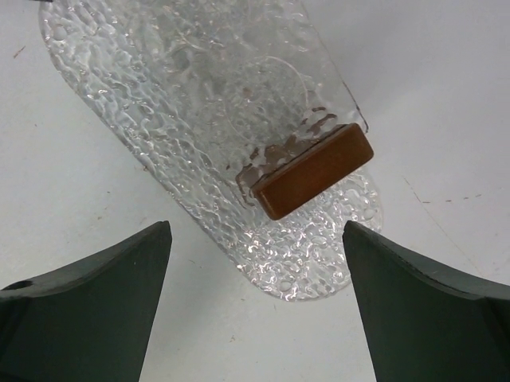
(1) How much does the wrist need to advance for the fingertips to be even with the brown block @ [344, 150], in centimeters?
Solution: 2.6 centimeters
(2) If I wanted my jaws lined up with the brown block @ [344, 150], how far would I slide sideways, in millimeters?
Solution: Right: 41 millimeters
